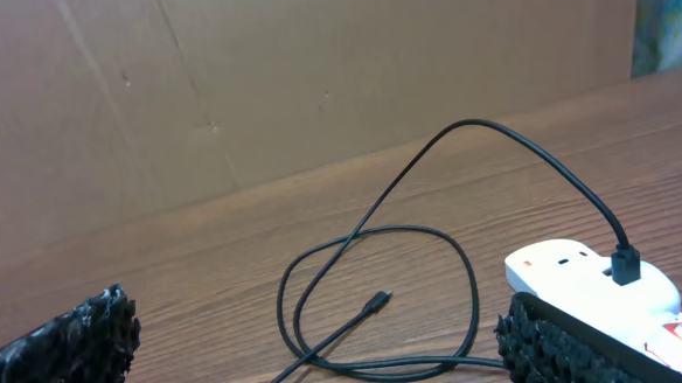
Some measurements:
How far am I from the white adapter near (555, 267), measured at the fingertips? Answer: 26.2 cm.
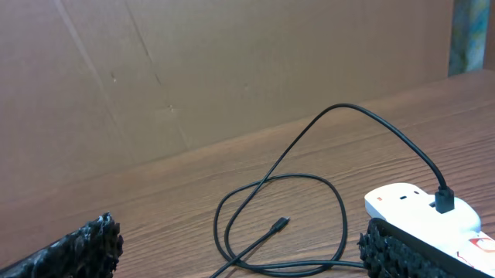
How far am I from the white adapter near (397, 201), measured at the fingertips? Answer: 26.2 cm.
